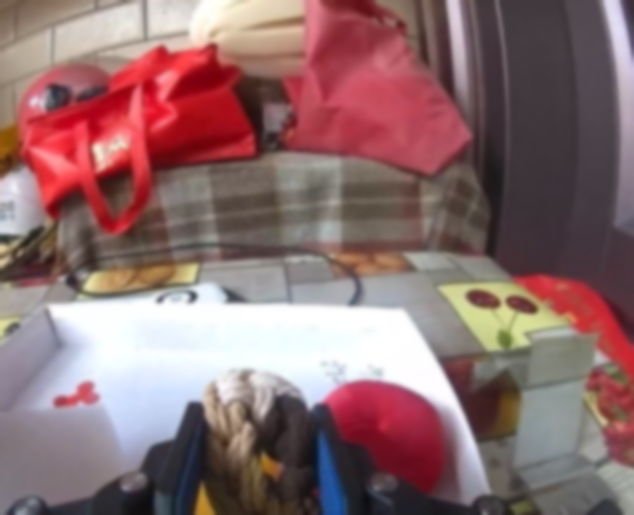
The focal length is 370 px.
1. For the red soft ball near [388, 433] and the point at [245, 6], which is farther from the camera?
The point at [245, 6].
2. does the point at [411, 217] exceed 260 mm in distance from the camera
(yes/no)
Yes.
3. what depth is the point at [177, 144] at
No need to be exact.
Approx. 506 mm.
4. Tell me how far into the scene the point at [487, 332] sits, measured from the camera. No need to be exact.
Approx. 302 mm.
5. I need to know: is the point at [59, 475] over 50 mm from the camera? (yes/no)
Yes.
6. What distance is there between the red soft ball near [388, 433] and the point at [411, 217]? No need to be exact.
Approx. 435 mm.
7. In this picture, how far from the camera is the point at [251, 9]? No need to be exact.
Approx. 517 mm.
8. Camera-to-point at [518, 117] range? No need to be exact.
Approx. 522 mm.
